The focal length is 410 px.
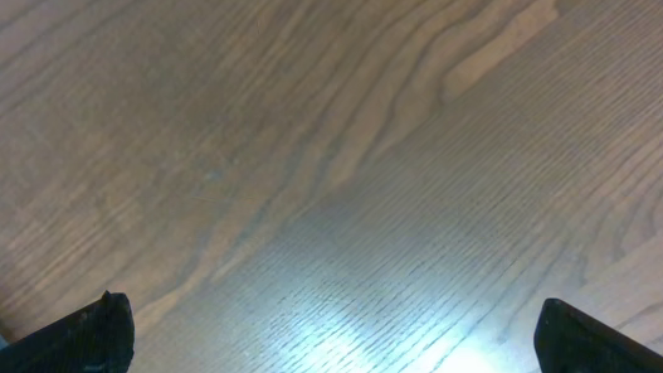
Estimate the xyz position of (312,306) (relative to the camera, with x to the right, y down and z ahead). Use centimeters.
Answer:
(-1.5, 9.4, 32.0)

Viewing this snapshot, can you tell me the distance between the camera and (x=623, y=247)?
31.3 cm

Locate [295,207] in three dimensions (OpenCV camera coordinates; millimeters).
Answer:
(-27, 15, 309)

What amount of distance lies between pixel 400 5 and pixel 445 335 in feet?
0.829

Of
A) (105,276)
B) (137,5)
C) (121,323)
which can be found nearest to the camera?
(121,323)

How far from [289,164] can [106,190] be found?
0.461ft

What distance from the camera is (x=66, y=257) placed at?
31.5cm

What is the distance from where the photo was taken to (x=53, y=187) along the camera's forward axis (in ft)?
1.007

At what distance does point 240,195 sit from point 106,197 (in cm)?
10.2

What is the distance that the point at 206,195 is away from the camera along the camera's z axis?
30.8 centimetres

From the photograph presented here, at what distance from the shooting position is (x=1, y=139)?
0.302 meters

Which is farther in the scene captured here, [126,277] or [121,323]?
[126,277]

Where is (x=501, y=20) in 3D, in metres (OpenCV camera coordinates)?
(0.122, -0.119, 0.288)

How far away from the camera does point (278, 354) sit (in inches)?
12.84

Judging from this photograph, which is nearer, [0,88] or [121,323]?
[121,323]

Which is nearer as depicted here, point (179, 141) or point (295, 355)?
point (179, 141)

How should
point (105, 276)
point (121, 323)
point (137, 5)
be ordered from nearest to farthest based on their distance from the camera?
point (121, 323) < point (137, 5) < point (105, 276)

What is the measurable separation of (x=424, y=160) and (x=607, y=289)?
17.9 cm

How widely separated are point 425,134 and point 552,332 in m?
0.224

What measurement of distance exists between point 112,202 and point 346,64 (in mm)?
203

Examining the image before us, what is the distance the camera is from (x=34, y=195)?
30.8cm

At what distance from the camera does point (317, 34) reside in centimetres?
29.0

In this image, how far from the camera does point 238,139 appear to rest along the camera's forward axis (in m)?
0.301
